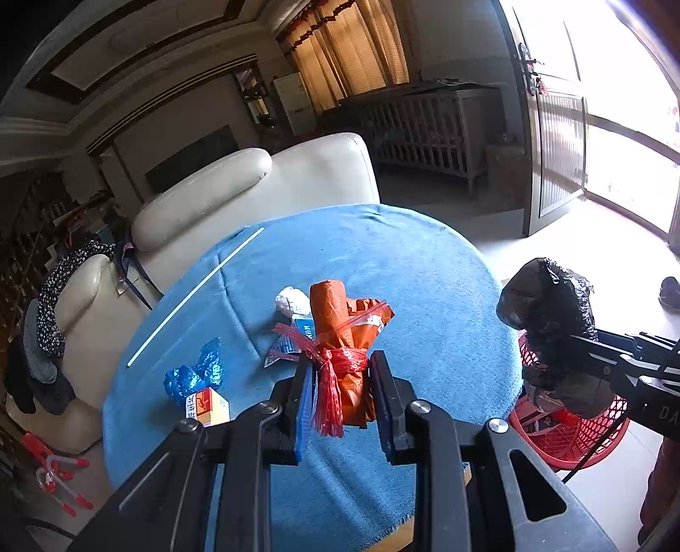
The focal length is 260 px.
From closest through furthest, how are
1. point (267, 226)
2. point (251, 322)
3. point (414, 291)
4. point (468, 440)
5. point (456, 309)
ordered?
point (468, 440)
point (456, 309)
point (414, 291)
point (251, 322)
point (267, 226)

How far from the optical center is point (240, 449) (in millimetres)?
59

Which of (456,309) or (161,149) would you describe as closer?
(456,309)

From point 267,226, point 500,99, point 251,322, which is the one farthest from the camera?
point 500,99

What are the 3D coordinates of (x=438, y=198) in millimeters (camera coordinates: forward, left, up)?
(1852, -775, 728)

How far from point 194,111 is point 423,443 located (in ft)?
16.69

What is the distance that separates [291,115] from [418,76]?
100.84 inches

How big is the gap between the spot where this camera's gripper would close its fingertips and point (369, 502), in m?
0.19

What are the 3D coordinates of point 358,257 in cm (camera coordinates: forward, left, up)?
(50.1, -3.6, 6.5)

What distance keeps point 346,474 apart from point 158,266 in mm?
823

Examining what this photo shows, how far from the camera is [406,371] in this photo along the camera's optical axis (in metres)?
0.30

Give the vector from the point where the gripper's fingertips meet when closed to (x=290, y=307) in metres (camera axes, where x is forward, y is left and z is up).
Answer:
(0.269, 0.075, 0.011)

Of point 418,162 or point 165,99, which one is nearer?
point 418,162

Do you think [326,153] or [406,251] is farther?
[326,153]

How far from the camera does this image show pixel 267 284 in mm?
531

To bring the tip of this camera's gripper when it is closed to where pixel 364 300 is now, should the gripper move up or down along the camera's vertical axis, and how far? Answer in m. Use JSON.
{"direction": "up", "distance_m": 0.030}

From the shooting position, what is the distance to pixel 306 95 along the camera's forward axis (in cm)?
357.8

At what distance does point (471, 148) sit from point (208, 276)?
1.81m

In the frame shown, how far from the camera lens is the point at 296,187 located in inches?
32.08

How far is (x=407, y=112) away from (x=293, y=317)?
6.747ft

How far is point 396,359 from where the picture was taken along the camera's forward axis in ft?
1.03

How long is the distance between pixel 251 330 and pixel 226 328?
0.07 m

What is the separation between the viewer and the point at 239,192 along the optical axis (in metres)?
0.74

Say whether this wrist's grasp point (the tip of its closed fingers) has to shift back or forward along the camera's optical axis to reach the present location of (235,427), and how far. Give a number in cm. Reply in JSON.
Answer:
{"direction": "back", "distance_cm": 6.3}

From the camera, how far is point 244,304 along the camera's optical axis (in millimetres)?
504

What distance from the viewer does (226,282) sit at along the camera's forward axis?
59.8 cm

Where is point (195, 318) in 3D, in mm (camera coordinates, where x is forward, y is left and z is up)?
(524, 325, -61)
